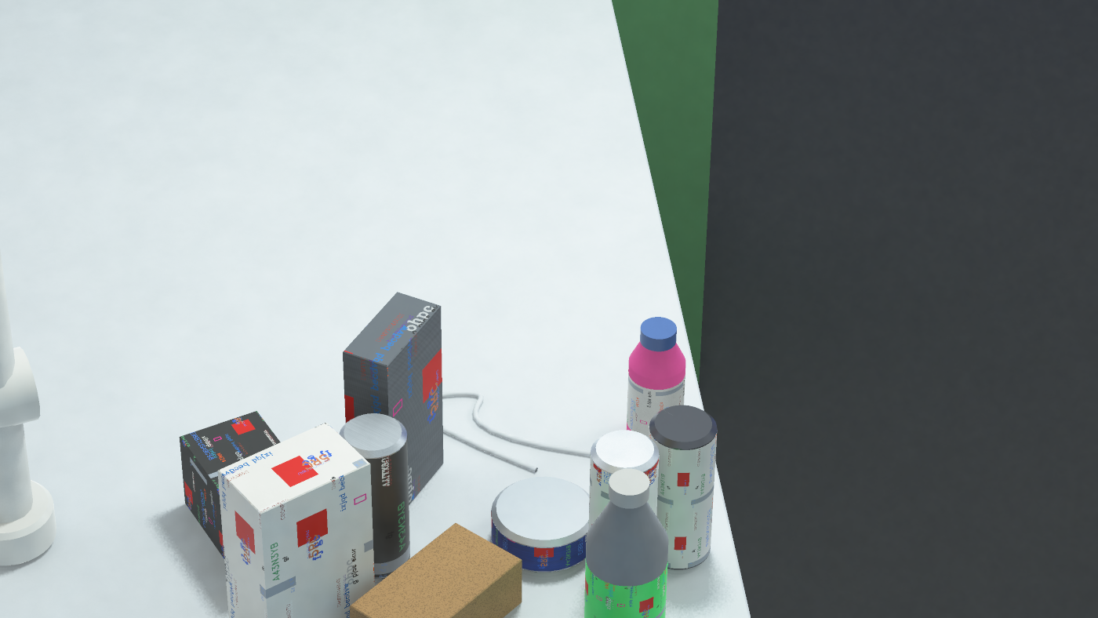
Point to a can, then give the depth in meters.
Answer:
(685,481), 2.326 meters

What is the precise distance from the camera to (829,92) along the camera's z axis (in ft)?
14.593

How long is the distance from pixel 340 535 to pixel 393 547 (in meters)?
0.100

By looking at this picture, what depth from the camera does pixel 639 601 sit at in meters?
2.220

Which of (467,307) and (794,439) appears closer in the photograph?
(467,307)

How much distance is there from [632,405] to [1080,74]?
85.92 inches

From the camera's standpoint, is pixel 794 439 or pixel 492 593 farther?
pixel 794 439

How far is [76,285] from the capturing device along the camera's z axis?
2679mm

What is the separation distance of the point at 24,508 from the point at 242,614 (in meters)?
0.211

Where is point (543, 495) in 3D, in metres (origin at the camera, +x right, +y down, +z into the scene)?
(-0.005, 0.150, 2.405)

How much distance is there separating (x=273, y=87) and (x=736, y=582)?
82.6 cm

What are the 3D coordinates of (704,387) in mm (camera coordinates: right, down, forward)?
(203, 102, 3893)

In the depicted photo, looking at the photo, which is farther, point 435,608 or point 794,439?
point 794,439

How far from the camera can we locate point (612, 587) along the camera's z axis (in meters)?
2.211

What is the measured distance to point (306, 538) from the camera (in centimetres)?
224.2

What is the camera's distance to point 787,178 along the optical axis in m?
4.271

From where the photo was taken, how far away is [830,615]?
11.657 ft

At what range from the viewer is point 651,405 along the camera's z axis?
247.2 cm
